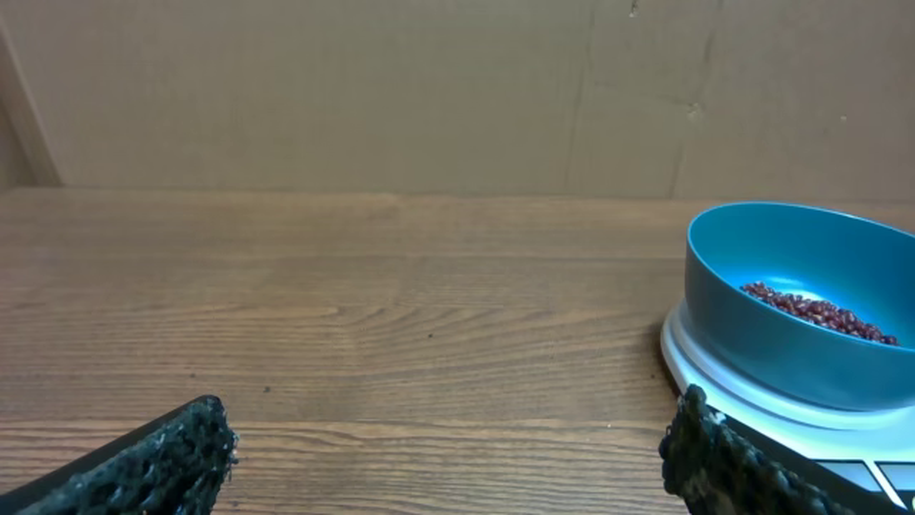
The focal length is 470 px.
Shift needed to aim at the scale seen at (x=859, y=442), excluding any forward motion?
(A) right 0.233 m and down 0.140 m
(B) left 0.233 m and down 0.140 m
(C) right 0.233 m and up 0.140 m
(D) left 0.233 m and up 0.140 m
(A) right 0.233 m and down 0.140 m

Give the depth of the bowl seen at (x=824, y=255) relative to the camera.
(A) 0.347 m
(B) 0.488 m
(A) 0.347 m

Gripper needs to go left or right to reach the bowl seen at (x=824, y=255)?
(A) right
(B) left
(A) right

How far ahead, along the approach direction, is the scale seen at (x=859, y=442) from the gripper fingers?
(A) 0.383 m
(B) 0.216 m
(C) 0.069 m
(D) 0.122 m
(D) 0.122 m

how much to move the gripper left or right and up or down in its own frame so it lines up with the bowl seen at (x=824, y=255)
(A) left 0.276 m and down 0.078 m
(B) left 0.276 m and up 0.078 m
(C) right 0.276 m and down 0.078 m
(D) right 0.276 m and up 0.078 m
(C) right 0.276 m and down 0.078 m

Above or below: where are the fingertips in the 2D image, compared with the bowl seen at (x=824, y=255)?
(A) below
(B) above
(A) below

